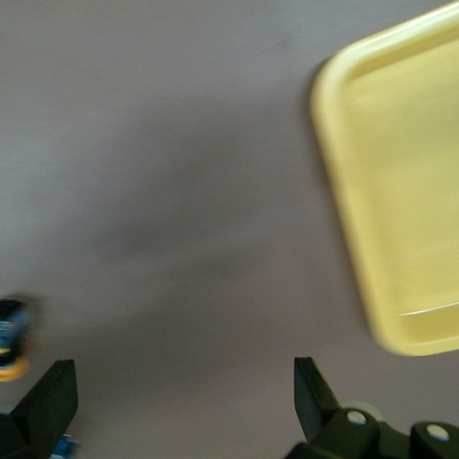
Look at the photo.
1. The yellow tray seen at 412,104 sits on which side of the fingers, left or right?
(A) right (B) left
(A)
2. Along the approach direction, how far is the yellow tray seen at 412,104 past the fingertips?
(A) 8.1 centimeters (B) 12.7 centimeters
(B)
